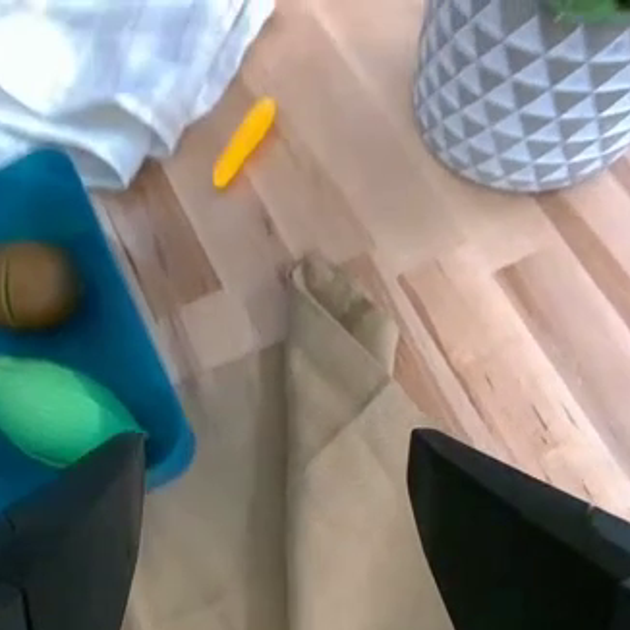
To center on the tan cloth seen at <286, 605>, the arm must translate right.
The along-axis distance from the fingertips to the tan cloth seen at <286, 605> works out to 144 mm.
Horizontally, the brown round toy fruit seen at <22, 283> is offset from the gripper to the left.
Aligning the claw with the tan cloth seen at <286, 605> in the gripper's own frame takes 19 mm right and 167 mm down.
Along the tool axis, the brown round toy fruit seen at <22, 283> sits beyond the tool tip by 224 mm.
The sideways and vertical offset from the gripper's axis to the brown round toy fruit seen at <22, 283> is 117 mm left and 27 mm down.
